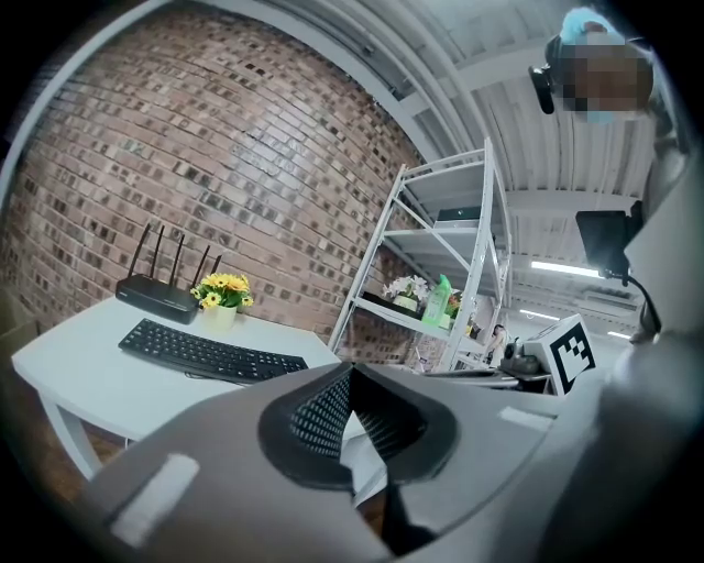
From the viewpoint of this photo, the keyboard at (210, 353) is 27.8 cm away.
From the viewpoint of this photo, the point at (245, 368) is 30.1 cm away.
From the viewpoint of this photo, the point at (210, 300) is 37.1 cm away.
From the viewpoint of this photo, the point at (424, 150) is 117.9 cm away.
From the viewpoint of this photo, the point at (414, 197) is 108.9 cm away.
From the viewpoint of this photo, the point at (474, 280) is 47.2 cm away.
